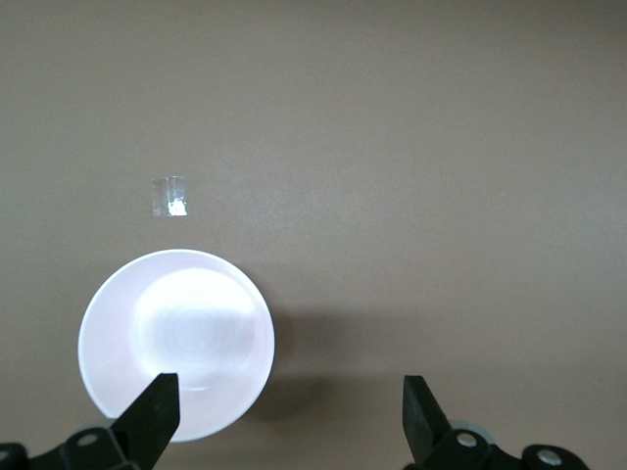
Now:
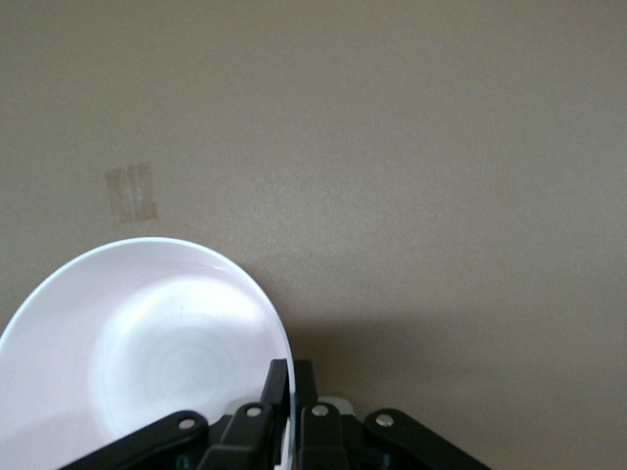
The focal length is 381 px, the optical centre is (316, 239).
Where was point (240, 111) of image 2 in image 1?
[248, 149]
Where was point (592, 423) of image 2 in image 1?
[445, 376]
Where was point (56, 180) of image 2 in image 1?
[119, 181]
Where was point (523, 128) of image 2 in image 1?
[434, 185]
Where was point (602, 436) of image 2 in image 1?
[449, 384]
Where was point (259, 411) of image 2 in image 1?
on the gripper
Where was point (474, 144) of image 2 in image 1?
[400, 192]
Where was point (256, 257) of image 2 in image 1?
[248, 248]
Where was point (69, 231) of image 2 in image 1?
[125, 216]
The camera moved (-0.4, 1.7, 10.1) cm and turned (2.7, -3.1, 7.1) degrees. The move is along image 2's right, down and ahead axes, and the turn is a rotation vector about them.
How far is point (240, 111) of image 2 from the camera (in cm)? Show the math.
In image 1: (248, 149)
Lens distortion: small
Corrected for the turn = (248, 149) rotated by (-2.7, 3.1, -7.1) degrees = (260, 176)
Shift in y = 176 − 111 = 65 px
Pixels from centre = 176 − 239 = -63 px
Depth = (focal length × move down − pixels from centre × move ahead) ÷ shift = (381 × 1.7 − (-63) × 10.1) ÷ 65 = (647.7 − (-636.3)) ÷ 65 = 1284 ÷ 65 = 19.8 cm
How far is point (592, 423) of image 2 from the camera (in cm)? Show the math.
In image 1: (445, 376)
Lens distortion: small
Corrected for the turn = (445, 376) rotated by (-2.7, 3.1, -7.1) degrees = (489, 381)
Shift in x = 489 − 592 = -103 px
Pixels from centre = 489 − 316 = 173 px
Depth = (focal length × move right − pixels from centre × move ahead) ÷ shift = (381 × (-0.4) − 173 × 10.1) ÷ (-103) = (-152.4 − 1747.3) ÷ (-103) = -1899.7 ÷ (-103) = 18.4 cm
